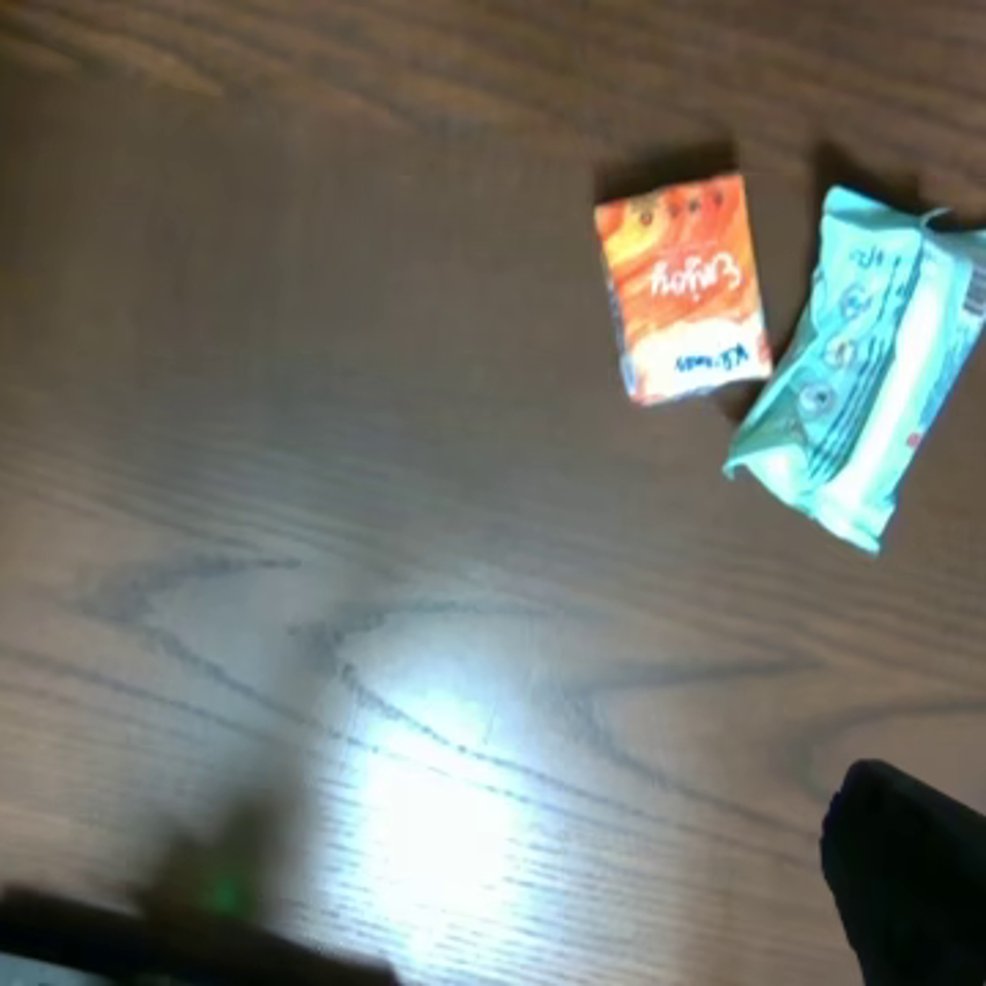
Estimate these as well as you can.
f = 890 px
Q: Would a move to the left bring the gripper in line with the package @ (910, 288)? Yes or no?
A: no
Q: How far ahead of the fingertips is the package @ (910, 288), measured along the gripper's pointing direction?
A: approx. 9.9in
